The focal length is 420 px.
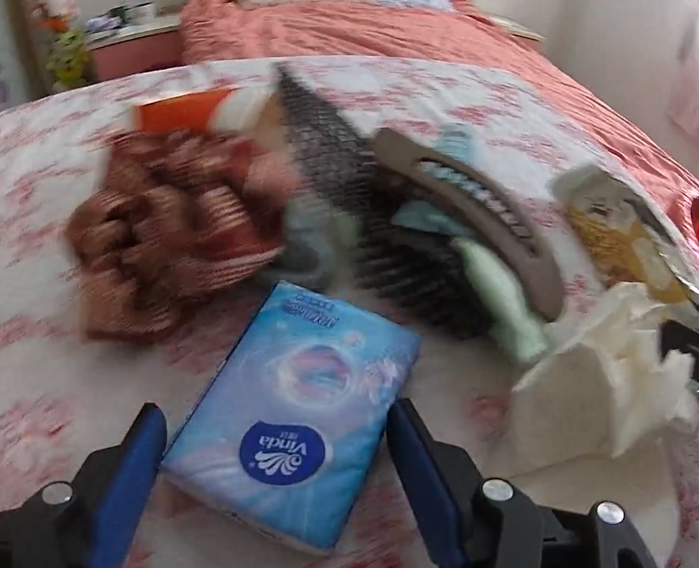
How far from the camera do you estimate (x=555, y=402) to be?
11.7 centimetres

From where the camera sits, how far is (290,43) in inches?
45.04

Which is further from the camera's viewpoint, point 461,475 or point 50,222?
point 50,222

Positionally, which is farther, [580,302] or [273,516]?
[580,302]

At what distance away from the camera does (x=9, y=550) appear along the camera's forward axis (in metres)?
0.048

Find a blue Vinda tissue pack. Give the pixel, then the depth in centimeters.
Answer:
[295,410], 10.8 centimeters

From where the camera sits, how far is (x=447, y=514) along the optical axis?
7.4cm

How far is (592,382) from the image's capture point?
108 mm

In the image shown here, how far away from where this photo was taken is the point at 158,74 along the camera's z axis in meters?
0.308

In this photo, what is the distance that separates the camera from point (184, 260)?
0.381 feet

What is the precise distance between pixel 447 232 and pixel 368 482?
95mm

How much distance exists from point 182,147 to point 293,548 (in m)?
0.145

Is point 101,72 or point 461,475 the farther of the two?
point 101,72

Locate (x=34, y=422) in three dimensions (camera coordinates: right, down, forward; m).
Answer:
(-0.107, 0.047, 0.107)

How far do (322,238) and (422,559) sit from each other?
0.113 m

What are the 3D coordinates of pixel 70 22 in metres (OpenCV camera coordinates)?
(-1.196, -1.248, 1.307)

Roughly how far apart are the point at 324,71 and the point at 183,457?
1.041 ft

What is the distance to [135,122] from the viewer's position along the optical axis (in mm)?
176
